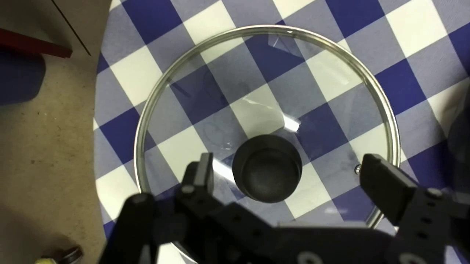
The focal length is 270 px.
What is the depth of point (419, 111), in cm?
25.4
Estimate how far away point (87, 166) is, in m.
1.047
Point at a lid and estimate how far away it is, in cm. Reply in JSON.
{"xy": [266, 81], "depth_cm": 25.4}
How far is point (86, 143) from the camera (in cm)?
103.5
